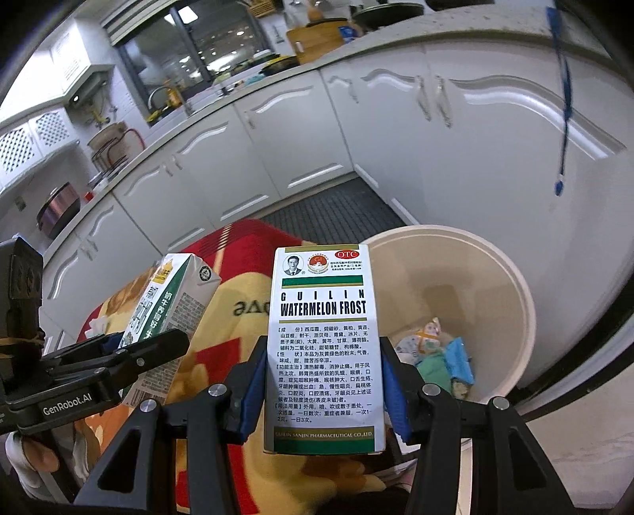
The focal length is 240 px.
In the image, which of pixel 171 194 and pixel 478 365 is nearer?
pixel 478 365

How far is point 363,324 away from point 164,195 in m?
1.515

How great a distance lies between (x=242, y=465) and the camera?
0.446ft

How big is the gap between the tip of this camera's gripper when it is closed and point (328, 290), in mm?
35

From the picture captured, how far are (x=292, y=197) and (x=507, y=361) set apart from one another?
1390 mm

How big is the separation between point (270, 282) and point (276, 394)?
0.626 ft

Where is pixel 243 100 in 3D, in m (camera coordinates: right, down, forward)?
(-0.379, -0.910, 0.936)

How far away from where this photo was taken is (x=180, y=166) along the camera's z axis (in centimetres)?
108.9

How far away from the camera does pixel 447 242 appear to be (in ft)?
1.016

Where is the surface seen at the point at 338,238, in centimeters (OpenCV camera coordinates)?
(9.1, -19.2, 108.4)

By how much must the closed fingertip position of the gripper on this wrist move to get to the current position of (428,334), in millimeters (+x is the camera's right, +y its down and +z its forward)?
(209, 66, 297)

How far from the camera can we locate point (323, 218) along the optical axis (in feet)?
4.021

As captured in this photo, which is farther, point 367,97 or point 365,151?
point 365,151

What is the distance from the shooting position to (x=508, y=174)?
27.5 centimetres

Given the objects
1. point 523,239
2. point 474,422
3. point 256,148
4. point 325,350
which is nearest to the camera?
point 474,422

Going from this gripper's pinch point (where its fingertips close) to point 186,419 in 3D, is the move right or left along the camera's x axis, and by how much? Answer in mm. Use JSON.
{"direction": "left", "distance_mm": 45}

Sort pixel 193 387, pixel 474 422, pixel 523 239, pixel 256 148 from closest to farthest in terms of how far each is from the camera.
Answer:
pixel 474 422 < pixel 193 387 < pixel 523 239 < pixel 256 148

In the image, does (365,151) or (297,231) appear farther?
(297,231)

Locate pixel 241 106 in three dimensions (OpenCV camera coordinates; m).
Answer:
(-0.390, -0.883, 0.961)

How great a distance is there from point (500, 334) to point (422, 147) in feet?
1.553

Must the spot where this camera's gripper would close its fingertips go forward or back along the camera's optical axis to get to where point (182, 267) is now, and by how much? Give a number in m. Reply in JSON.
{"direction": "forward", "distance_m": 0.019}

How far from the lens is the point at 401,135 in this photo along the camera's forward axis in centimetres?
57.6

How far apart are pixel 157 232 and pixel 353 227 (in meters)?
1.239

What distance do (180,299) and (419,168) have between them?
2.163 feet

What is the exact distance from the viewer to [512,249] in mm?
342

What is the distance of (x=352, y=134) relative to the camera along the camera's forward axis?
1030 millimetres

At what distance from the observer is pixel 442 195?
53.7 centimetres
